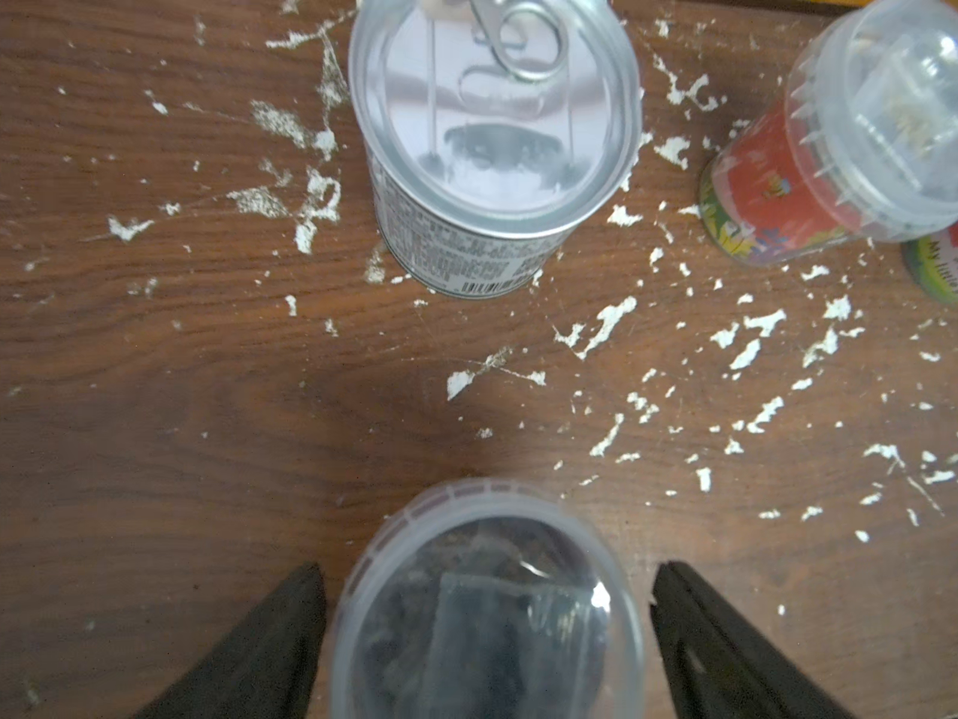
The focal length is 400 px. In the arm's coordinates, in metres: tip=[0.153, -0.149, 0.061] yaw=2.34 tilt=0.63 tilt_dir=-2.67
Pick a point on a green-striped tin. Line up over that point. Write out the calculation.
Green-striped tin: pixel (491, 136)
Spot straight below the gripper: (485, 582)
Offset right in the picture ≈ 0.000 m
Offset up in the picture ≈ 0.103 m
Picture right, in the arm's axes = (cos(yaw), sin(yaw)) = (cos(2.34), sin(2.34)) = (-0.696, 0.718)
Picture up, in the arm's axes = (-sin(yaw), cos(yaw)) = (-0.718, -0.696)
Move = offset right * picture right + offset up * picture up = 0.000 * (-0.696, 0.718) + 0.103 * (-0.718, -0.696) = (-0.074, -0.072) m
Goal = tip + move = (0.153, -0.149) + (-0.074, -0.072) = (0.079, -0.221) m
Distance to move = sqrt((-0.074)^2 + (-0.072)^2) = 0.103 m
Lined up to begin with (within 0.02 m)? 0.103 >= 0.02, so no
